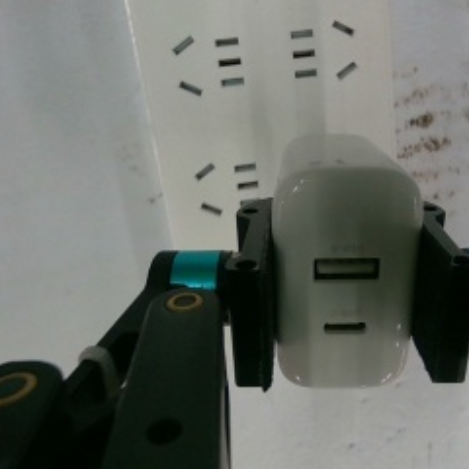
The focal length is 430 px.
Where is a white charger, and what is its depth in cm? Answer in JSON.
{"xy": [348, 208], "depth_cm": 8.8}
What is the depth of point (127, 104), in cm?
17.0
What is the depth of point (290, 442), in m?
0.221
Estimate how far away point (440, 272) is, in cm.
8.5
